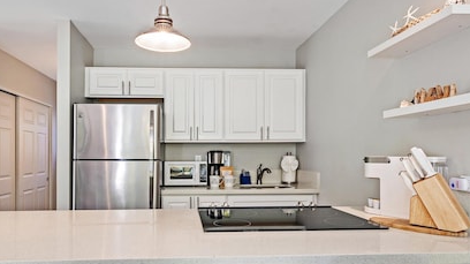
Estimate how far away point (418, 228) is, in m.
1.61
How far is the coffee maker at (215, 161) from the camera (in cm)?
419.5
